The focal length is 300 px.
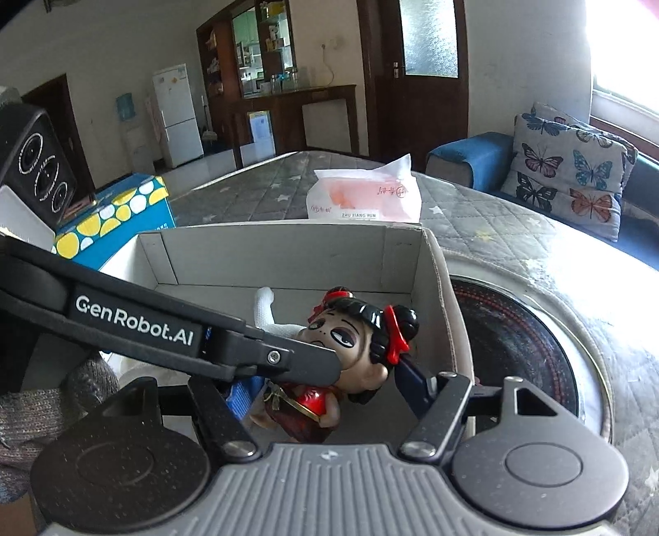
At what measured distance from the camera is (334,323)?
13.9 centimetres

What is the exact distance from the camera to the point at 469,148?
3.590 feet

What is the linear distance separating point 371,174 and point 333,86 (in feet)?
7.253

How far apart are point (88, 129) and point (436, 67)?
4301mm

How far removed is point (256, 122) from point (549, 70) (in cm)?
318.3

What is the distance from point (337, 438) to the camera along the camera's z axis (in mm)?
169

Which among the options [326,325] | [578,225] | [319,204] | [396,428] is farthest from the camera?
[578,225]

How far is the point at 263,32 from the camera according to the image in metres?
2.492

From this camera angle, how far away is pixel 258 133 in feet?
10.910

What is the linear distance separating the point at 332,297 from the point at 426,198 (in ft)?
1.129

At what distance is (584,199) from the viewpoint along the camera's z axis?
3.064ft

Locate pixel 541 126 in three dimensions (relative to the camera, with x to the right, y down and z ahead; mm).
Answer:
(994, -736, 1028)

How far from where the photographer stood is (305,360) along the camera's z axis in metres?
0.125

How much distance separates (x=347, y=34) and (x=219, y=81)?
2.384 metres

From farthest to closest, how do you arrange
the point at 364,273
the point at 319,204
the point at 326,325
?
the point at 319,204 > the point at 364,273 > the point at 326,325

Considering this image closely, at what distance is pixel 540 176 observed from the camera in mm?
1082

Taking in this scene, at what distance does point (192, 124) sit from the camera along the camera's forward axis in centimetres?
343.7

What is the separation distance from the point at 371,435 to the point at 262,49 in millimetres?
3794

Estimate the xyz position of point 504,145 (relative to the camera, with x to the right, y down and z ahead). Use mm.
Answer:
(851, -671, 1199)

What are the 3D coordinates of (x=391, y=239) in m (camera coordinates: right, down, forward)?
(0.049, -0.035, 0.237)

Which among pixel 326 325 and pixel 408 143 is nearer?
pixel 326 325

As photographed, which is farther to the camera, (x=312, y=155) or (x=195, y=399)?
(x=312, y=155)

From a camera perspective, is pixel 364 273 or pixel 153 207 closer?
pixel 364 273
